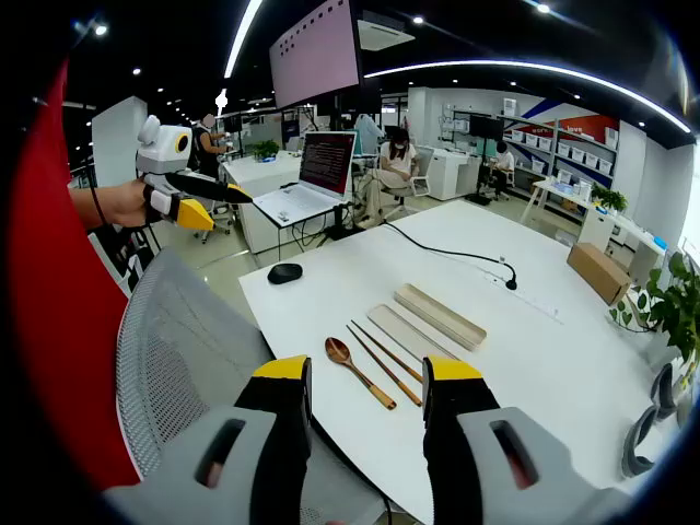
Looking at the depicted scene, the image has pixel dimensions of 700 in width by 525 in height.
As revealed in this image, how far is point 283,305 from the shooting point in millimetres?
469

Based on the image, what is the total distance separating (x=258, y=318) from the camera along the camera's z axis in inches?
17.03

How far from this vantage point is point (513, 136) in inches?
131.27

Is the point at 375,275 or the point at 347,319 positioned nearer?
the point at 347,319

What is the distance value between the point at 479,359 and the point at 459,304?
0.486ft

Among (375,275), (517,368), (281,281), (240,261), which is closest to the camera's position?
(517,368)

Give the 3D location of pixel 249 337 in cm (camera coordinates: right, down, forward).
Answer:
(-21.8, 15.9, 39.7)

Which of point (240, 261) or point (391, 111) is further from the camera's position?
point (391, 111)

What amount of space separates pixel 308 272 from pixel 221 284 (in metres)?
1.374

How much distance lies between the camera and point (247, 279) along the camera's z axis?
1.731 ft

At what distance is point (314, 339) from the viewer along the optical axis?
0.408 meters

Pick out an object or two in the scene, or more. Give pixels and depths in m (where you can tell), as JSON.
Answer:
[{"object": "mesh chair", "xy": [186, 350]}, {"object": "black mouse", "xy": [283, 275], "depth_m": 0.528}, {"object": "wooden spoon", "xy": [360, 372], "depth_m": 0.354}, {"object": "open laptop", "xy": [317, 175]}]

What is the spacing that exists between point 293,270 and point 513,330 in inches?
21.24

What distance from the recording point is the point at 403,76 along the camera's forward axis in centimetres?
386.7

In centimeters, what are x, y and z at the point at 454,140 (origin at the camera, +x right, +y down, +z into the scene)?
(181.9, -226.1, 386.0)

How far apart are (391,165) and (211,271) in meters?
1.994

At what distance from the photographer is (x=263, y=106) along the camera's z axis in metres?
3.081

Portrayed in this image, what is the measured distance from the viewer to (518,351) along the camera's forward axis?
37.7 centimetres
